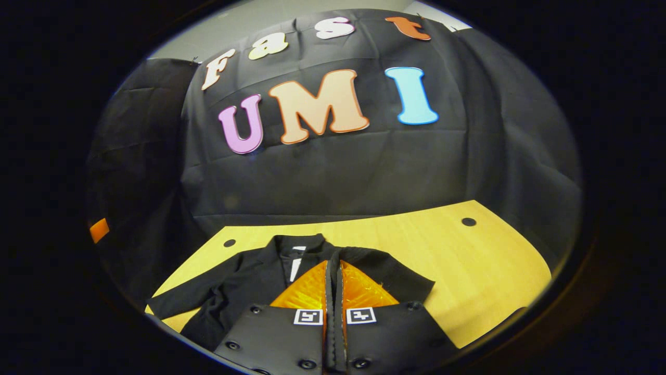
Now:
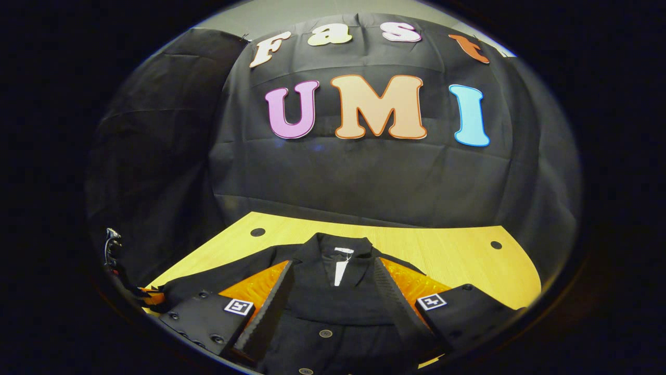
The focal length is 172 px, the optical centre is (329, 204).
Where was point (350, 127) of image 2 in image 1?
[294, 132]
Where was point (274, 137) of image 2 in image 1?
[233, 154]
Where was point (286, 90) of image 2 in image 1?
[234, 108]
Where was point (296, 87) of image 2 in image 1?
[242, 103]
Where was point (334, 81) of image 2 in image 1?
[272, 91]
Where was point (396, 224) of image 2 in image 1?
[360, 216]
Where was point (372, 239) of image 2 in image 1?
[328, 234]
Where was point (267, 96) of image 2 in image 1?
[220, 115]
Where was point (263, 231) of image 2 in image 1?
[234, 241]
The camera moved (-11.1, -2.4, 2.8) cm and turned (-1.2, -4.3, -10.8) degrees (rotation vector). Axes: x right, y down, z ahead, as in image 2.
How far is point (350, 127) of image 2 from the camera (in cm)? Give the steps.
Same point in image 1: (294, 132)
Lens distortion: too large to triangulate
Depth ≈ 61.2 cm
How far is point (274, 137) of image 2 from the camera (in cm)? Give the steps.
Same point in image 1: (233, 154)
Lens distortion: too large to triangulate
Depth ≈ 72.2 cm
